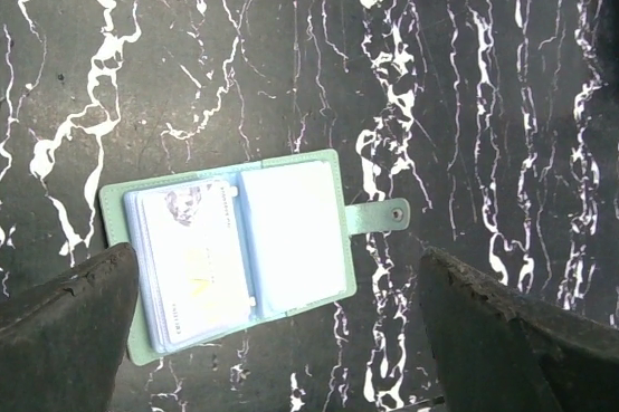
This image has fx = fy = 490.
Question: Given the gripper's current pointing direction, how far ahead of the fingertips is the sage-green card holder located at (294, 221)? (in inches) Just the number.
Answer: 4.3

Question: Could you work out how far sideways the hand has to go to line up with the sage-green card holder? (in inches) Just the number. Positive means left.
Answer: -0.4

